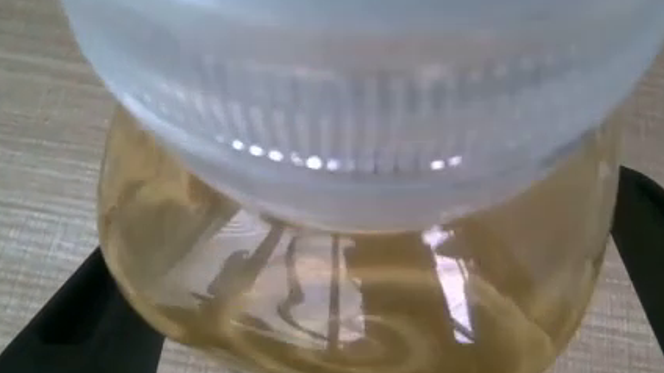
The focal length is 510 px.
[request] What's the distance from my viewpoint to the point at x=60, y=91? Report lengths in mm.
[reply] 227 mm
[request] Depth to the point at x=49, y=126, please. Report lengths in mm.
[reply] 221 mm
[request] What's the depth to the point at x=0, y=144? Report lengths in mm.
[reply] 219 mm
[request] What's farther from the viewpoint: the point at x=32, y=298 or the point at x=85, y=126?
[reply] the point at x=85, y=126
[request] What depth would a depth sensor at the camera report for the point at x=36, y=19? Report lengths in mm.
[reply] 246 mm
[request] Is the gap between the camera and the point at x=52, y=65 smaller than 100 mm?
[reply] nope
